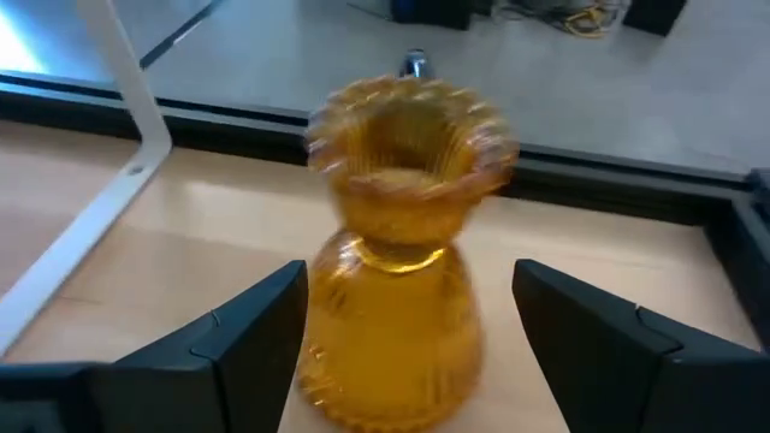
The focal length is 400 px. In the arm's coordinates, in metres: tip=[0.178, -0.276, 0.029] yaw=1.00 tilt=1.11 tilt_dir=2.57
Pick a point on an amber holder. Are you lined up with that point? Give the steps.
Amber holder: pixel (397, 260)
Where the gripper would land, going straight down: (423, 283)
Gap right in the image ≈ -0.007 m
Gap up in the image ≈ -0.001 m
Image right, in the arm's axes = (cos(yaw), sin(yaw)) = (cos(1.00), sin(1.00)) = (0.540, 0.841)
Image up, in the arm's axes = (-sin(yaw), cos(yaw)) = (-0.841, 0.540)
Move = gap right · image right + gap up · image up = -0.007 · (0.540, 0.841) + (-0.001) · (-0.841, 0.540) = (-0.003, -0.006) m
Target = tip + move = (0.178, -0.276) + (-0.003, -0.006) = (0.175, -0.282) m
Distance to move = √((-0.003)² + (-0.006)²) = 0.007 m
Lined up (within 0.02 m)? 0.007 < 0.02, so yes
